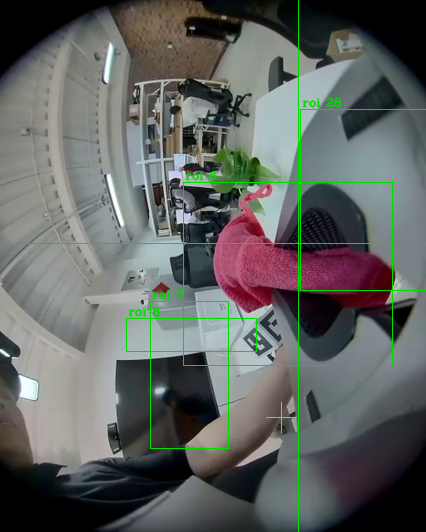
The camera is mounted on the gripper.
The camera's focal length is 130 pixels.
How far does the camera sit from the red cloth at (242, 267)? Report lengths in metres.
~0.10 m

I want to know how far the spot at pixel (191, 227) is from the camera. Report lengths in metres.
~2.14 m

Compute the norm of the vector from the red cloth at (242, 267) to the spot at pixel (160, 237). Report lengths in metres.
~3.41 m

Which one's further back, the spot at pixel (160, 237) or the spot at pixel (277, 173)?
The spot at pixel (160, 237)

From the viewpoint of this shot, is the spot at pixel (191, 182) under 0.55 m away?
No

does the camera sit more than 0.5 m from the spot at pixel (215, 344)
Yes

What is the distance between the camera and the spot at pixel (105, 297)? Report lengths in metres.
~1.61 m

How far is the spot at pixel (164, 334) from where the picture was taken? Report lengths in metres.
~1.47 m

